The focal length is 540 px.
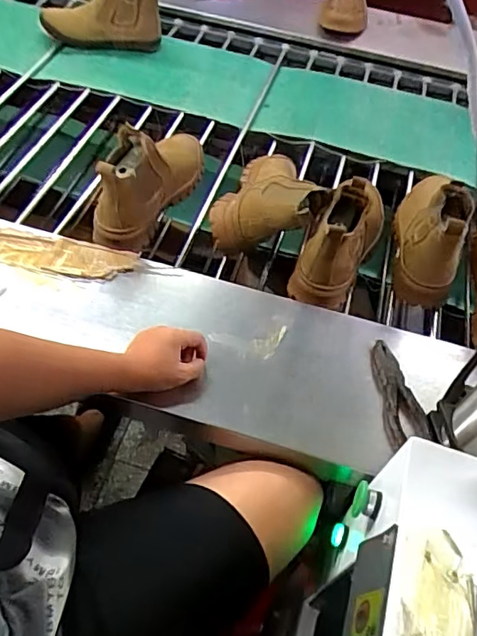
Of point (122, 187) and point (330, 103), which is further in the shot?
point (330, 103)

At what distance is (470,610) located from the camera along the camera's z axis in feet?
1.451

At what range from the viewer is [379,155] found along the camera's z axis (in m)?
1.117

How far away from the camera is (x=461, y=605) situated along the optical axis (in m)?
0.442

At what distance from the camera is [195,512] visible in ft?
2.236

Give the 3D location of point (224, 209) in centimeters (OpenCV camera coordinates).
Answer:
(-2.3, -17.7, 87.9)

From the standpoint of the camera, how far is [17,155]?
1619 millimetres

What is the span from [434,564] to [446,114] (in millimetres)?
1092

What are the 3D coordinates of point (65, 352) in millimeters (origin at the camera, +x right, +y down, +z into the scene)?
(-189, 38, 587)

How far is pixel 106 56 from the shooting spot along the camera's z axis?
1.199m

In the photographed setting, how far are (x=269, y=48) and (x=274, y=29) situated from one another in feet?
0.143

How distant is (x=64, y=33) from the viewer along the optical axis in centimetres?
127.5

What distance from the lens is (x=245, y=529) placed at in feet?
2.191

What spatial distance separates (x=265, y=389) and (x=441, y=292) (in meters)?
0.348

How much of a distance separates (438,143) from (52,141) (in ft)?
3.616

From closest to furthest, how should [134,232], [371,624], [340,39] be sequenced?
[371,624] → [134,232] → [340,39]

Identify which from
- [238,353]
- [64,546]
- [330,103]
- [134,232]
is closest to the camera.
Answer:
[64,546]

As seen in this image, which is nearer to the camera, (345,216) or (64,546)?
(64,546)

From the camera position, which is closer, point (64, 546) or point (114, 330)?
point (64, 546)

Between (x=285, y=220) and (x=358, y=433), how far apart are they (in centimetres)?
33.6

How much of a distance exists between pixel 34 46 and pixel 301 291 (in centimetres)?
88.2

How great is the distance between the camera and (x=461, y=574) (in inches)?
18.11

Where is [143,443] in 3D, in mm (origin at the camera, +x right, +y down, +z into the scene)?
(-254, 339, 1439)
